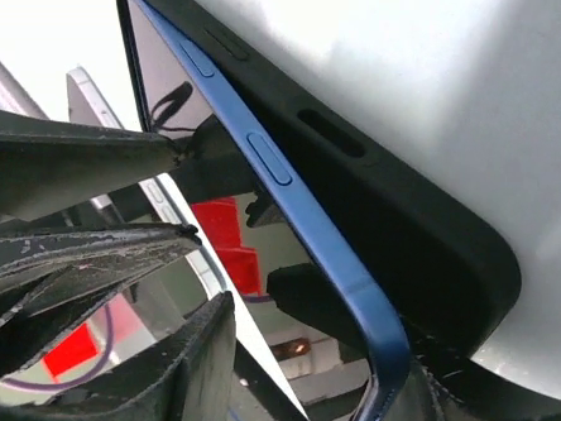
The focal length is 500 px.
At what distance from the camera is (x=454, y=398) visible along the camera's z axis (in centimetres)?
6.9

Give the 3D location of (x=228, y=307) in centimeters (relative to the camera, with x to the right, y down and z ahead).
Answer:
(-1.4, 2.6, 13.2)

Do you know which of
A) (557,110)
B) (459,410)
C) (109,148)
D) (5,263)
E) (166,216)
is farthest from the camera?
(166,216)

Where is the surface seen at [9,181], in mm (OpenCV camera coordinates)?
(-82, -9, 154)

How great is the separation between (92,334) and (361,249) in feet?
2.510

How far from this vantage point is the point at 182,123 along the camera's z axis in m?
0.165

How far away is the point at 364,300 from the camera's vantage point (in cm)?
9.6

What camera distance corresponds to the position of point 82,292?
0.158 m

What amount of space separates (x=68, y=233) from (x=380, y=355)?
89 mm

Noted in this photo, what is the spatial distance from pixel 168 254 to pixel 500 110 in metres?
0.103

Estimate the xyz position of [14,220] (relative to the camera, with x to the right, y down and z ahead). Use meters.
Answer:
(-0.092, 0.004, 0.175)

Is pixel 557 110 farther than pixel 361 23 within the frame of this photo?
No

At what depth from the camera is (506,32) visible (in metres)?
0.083

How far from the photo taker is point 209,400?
10.6cm

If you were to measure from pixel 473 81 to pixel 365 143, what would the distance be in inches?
1.23

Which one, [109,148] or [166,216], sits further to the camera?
[166,216]

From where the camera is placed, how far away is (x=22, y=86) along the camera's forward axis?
0.438m

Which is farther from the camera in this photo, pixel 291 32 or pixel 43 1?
pixel 43 1

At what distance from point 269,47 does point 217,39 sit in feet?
0.052

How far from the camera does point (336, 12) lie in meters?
0.111

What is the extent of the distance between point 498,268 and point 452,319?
0.018m

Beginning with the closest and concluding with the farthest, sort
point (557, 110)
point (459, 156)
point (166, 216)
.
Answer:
point (557, 110), point (459, 156), point (166, 216)

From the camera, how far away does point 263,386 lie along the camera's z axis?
11.46 inches
